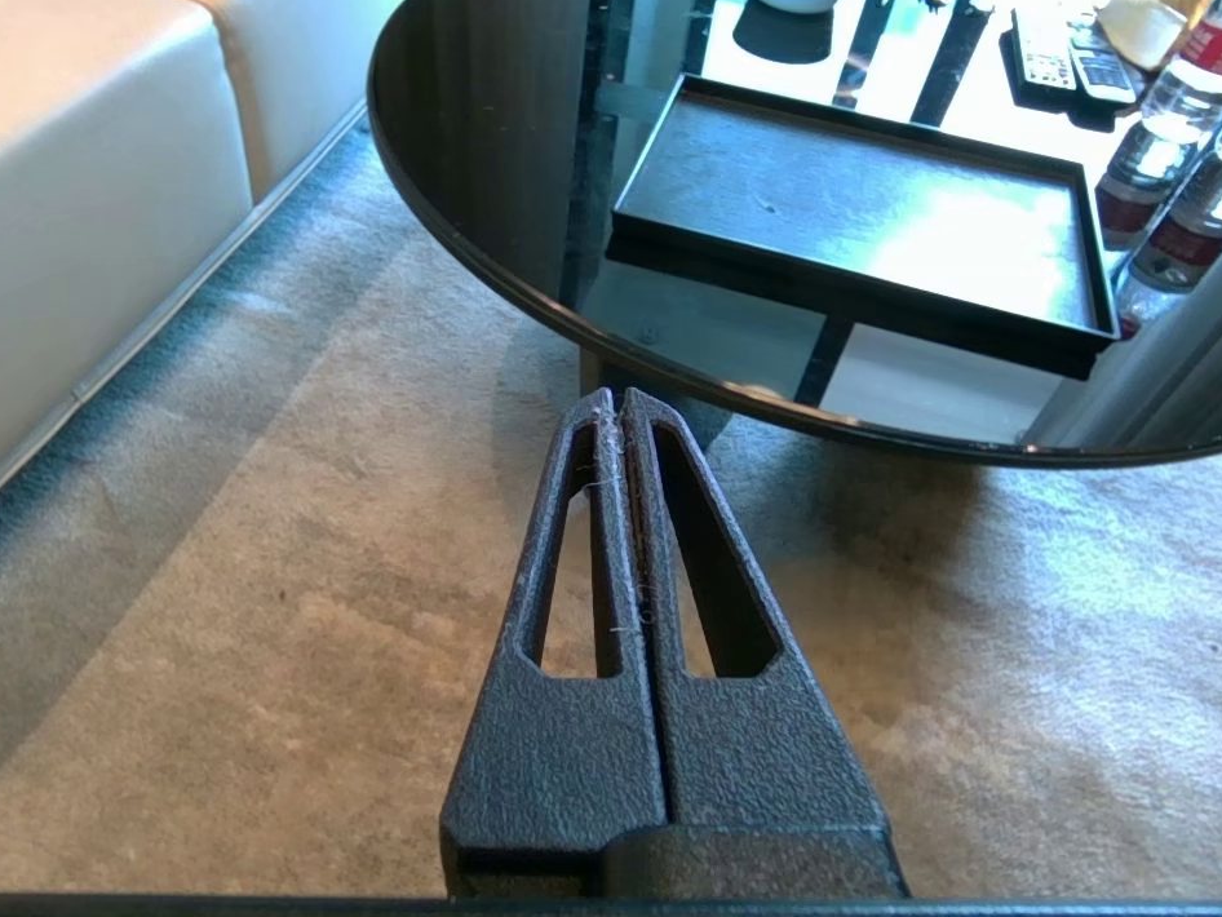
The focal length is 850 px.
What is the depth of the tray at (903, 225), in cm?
64.6
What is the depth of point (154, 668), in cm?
85.2
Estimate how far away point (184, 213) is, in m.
0.981
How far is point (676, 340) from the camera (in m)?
0.563
